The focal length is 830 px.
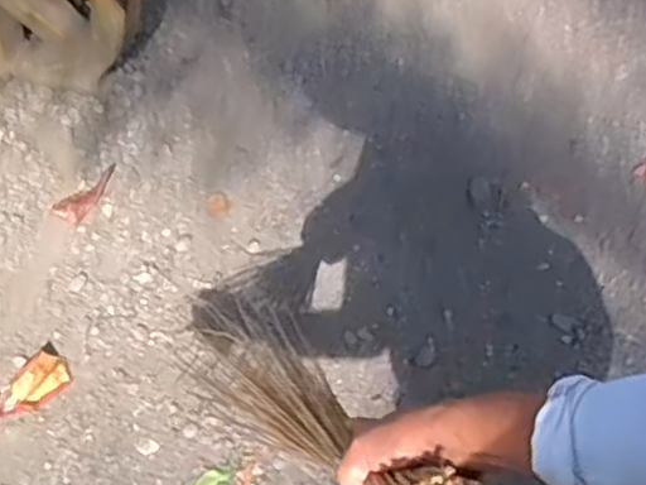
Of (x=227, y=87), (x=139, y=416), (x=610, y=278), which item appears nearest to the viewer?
(x=139, y=416)

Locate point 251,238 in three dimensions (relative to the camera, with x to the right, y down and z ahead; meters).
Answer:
(-0.129, -0.008, 1.491)

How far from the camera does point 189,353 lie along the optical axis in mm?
1369

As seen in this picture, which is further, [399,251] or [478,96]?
[478,96]

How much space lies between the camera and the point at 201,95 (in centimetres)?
161.1

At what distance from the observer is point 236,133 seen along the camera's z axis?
5.214 feet

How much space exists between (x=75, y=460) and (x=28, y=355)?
202 millimetres

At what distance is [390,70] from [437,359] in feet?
2.022

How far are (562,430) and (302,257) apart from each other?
3.307 feet

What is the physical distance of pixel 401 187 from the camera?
1.564 meters

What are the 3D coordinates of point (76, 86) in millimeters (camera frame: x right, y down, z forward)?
(-486, -308, 1585)

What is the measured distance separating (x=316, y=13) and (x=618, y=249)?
761 millimetres

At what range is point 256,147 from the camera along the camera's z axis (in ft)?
5.176

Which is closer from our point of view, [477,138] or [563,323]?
[563,323]

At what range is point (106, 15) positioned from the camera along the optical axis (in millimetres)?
1363

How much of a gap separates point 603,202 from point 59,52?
1055mm

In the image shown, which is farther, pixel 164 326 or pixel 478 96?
pixel 478 96

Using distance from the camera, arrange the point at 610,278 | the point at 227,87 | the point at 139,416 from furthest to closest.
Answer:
the point at 227,87
the point at 610,278
the point at 139,416

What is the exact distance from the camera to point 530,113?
1639 mm

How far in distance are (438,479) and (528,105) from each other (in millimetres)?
1220

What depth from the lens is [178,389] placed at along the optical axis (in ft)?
4.407

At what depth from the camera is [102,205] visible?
4.928ft

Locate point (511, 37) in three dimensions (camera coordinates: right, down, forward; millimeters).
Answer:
(388, -425, 1750)
